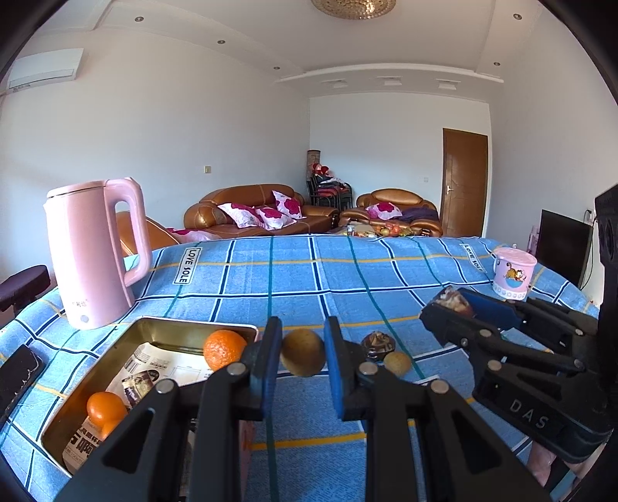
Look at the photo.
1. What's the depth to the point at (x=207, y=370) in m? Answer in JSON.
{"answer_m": 0.21}
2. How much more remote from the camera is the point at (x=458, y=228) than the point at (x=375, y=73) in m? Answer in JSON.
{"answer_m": 0.87}
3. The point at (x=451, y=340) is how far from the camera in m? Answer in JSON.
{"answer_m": 0.11}
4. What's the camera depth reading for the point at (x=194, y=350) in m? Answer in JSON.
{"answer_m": 0.23}
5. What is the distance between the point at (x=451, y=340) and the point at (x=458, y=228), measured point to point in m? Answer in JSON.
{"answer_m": 4.45}
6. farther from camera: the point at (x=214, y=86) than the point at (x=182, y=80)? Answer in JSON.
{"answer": true}
